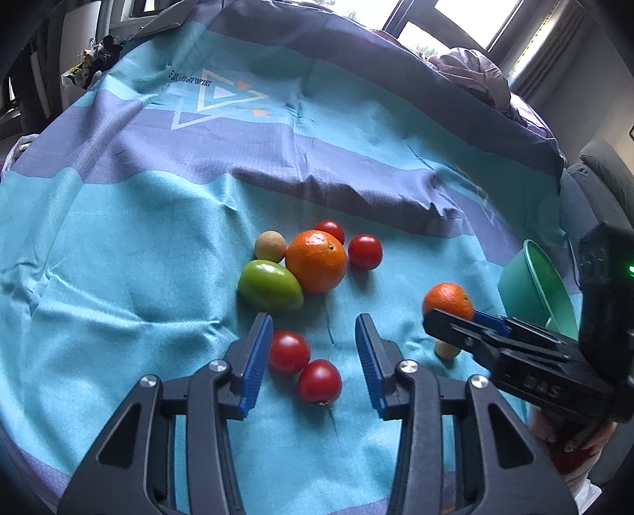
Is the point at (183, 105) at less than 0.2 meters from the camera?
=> no
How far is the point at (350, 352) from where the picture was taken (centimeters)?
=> 16.9
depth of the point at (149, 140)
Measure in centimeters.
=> 20.5
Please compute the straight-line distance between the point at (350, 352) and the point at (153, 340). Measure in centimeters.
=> 13.4
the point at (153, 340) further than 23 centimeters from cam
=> no
